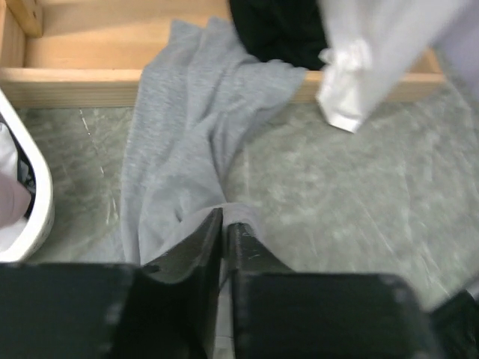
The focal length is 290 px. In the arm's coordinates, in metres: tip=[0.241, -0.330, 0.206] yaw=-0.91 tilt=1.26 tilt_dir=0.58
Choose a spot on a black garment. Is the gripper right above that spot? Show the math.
Black garment: at (283, 30)
Spot straight below the gripper: (191, 257)
Offset right in the picture ≈ 0.081 m
Offset up in the picture ≈ 0.255 m
Picture right, in the arm's axes = (cos(yaw), sin(yaw)) = (cos(-0.91), sin(-0.91)) = (0.614, -0.790)
Picture up, in the arm's axes = (-sin(yaw), cos(yaw)) = (0.790, 0.614)
Move = offset right · picture right + offset up · picture up = 0.081 · (0.614, -0.790) + 0.255 · (0.790, 0.614) = (0.251, 0.093) m
New position = tip + move = (0.241, -0.330) + (0.251, 0.093) = (0.492, -0.237) m
Length of the move = √(0.251² + 0.093²) = 0.268 m
Lined up (within 0.02 m)? 0.268 ≥ 0.02, so no
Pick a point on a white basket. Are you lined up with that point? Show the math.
White basket: at (37, 229)
Spot straight below the gripper: (191, 257)
Offset right in the picture ≈ -0.125 m
Offset up in the picture ≈ 0.006 m
Picture right, in the arm's axes = (cos(yaw), sin(yaw)) = (cos(-0.91), sin(-0.91)) = (0.614, -0.790)
Picture up, in the arm's axes = (-sin(yaw), cos(yaw)) = (0.790, 0.614)
Move = offset right · picture right + offset up · picture up = -0.125 · (0.614, -0.790) + 0.006 · (0.790, 0.614) = (-0.072, 0.102) m
New position = tip + move = (0.241, -0.330) + (-0.072, 0.102) = (0.169, -0.228) m
Length of the move = √((-0.072)² + 0.102²) = 0.125 m
Lined up (within 0.02 m)? 0.125 ≥ 0.02, so no
